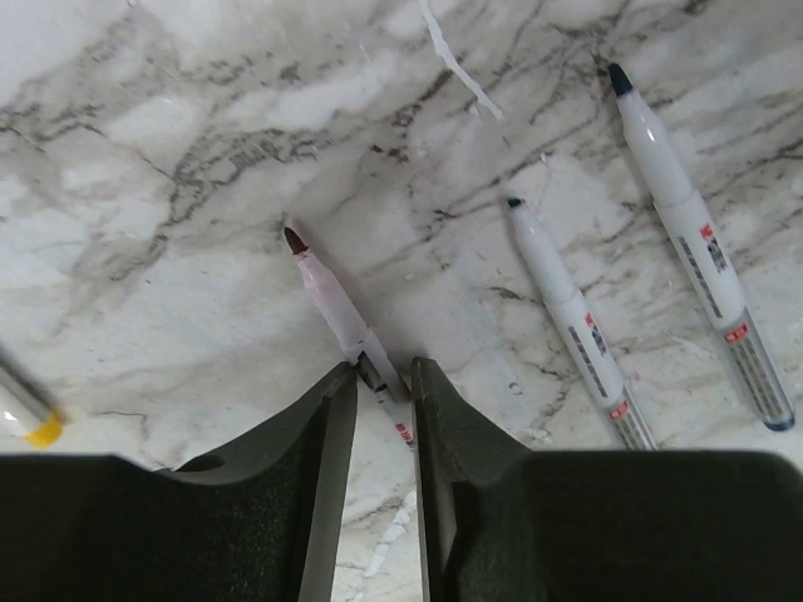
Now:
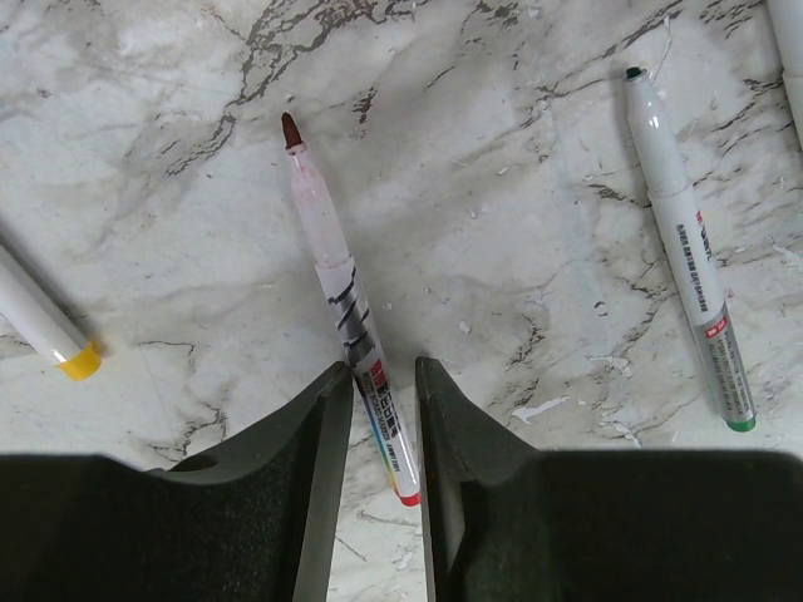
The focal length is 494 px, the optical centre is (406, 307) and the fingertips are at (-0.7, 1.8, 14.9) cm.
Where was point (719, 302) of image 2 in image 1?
[618, 389]
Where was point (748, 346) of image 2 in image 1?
[660, 421]
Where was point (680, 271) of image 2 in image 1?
[578, 363]
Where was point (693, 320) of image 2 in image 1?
[598, 402]
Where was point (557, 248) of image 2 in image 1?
[468, 339]
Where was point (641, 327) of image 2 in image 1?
[556, 404]
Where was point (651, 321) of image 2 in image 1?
[565, 399]
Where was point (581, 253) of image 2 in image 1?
[490, 343]
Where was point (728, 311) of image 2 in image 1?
[630, 395]
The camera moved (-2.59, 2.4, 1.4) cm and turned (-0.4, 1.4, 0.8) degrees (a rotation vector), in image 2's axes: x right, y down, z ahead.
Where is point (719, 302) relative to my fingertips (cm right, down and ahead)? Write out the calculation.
Same point in image 1: (618, 389)
Lens distortion: small
Without the rotation = (618, 389) rotated by (0.4, -1.4, -0.8) degrees = (605, 382)
Shift in x = 605 - 719 = -114 px
Pixels from centre = 605 - 406 = 199 px
Depth = (focal length * move right - pixels from centre * move ahead) / shift = (494 * (-2.59) - 199 * 1.4) / (-114) = (-1279.46 - 278.6) / (-114) = -1558.06 / (-114) = 13.7 cm
Right of the camera = (x - centre x) * depth / focal length = (719 - 406) * 13.7 / 494 = 8.7 cm
Down from the camera = (y - centre y) * depth / focal length = (302 - 307) * 13.7 / 494 = -0.1 cm
From the fingertips = (right, down, depth) - fingertips = (8.7, -0.1, 13.7) - (-0.7, 1.8, 14.9) = (9.4, -1.9, -1.2) cm
Between the fingers? no
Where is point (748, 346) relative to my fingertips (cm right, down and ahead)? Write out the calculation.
Same point in image 1: (660, 421)
Lens distortion: small
Without the rotation = (660, 421) rotated by (0.4, -1.4, -0.8) degrees = (646, 413)
Shift in x = 646 - 748 = -102 px
Pixels from centre = 646 - 406 = 240 px
Depth = (focal length * move right - pixels from centre * move ahead) / shift = (494 * (-2.59) - 240 * 1.4) / (-102) = (-1279.46 - 336) / (-102) = -1615.46 / (-102) = 15.8 cm
Right of the camera: about 11.1 cm
Down from the camera: about 1.3 cm
From the fingertips = (right, down, depth) - fingertips = (11.1, 1.3, 15.8) - (-0.7, 1.8, 14.9) = (11.8, -0.5, 0.9) cm
Between the fingers? no
